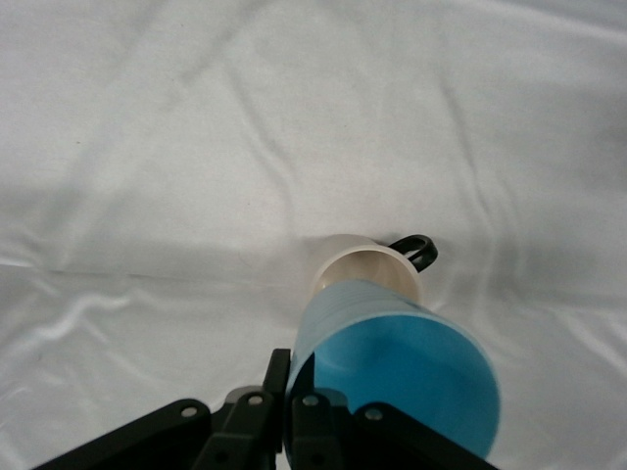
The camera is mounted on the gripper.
(1) Need depth of the surface at (245, 29) from the camera. Measure in cm.
Solution: approximately 34.1 cm
(2) If I drew a straight line from the surface at (379, 232) to the surface at (88, 283), how long would it be (cm)?
Solution: approximately 28.8 cm
(3) From where this photo was taken, how far away is the surface at (379, 232) (cm)?
Solution: approximately 38.3 cm
(4) From the surface at (245, 29), how far is the surface at (577, 118) (cm)?
Solution: approximately 34.0 cm
(5) How far is the surface at (574, 214) away from the surface at (66, 406) (cm)?
Solution: approximately 56.3 cm
